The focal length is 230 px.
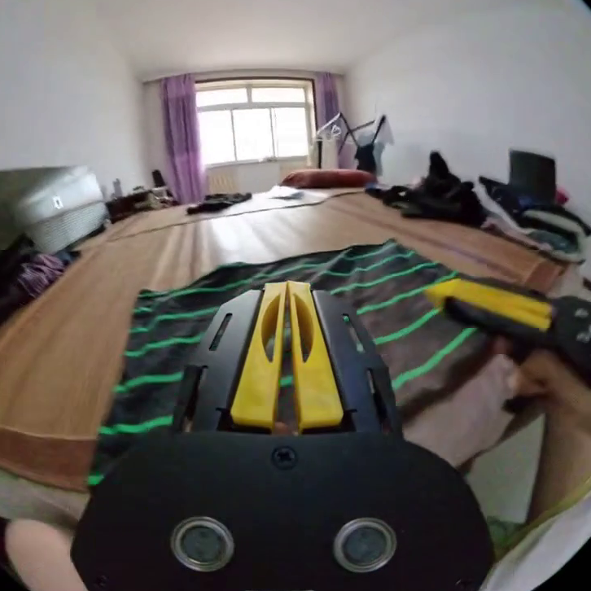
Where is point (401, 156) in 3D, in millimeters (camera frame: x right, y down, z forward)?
(2070, -2604, 3647)

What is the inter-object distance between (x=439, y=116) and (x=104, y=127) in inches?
204.13

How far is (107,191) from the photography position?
223.0 cm

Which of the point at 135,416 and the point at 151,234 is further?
the point at 151,234

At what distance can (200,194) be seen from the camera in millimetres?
4427

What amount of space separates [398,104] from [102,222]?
522.0 cm

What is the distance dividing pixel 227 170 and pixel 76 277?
5023 mm

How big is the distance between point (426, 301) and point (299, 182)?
1.953 meters

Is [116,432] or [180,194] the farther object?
[180,194]

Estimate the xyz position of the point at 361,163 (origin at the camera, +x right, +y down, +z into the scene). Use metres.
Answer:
(1.149, -2.236, 3.452)

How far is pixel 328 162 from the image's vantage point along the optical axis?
3.949m

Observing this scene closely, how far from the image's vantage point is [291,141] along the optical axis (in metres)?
5.095

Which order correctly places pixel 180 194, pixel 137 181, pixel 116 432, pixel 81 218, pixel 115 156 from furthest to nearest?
pixel 180 194, pixel 137 181, pixel 115 156, pixel 81 218, pixel 116 432

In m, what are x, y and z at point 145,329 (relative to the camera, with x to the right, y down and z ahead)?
(-0.304, 0.072, 0.403)

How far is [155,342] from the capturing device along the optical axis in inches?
14.66

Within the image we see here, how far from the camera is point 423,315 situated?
1.296 ft

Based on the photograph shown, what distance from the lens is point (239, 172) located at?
15.981ft

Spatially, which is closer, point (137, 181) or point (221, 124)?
point (137, 181)

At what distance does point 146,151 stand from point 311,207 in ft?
15.129

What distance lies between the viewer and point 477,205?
2.773 ft

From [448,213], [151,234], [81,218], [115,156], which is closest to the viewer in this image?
[448,213]

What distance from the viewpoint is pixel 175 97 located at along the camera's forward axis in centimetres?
328.7

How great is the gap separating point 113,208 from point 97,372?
9.687 ft
